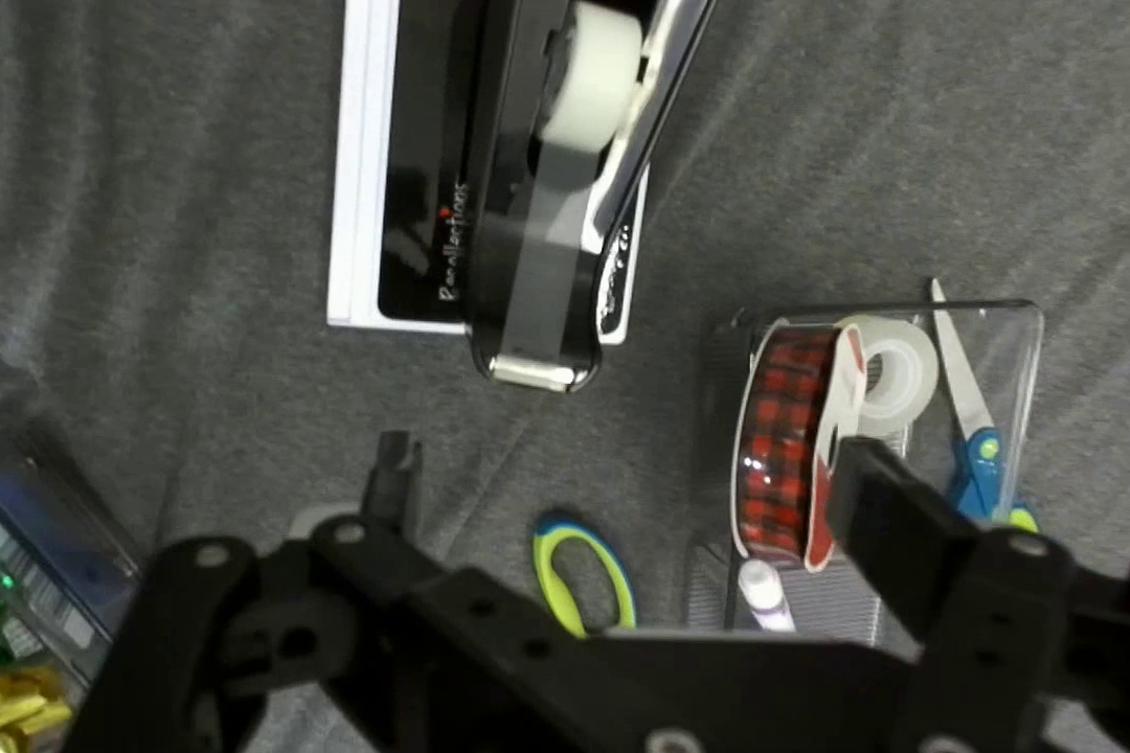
Q1. Determine the length of the plaid ribbon spool.
A) 43.4 cm B) 25.8 cm C) 9.1 cm D) 15.3 cm
A1. C

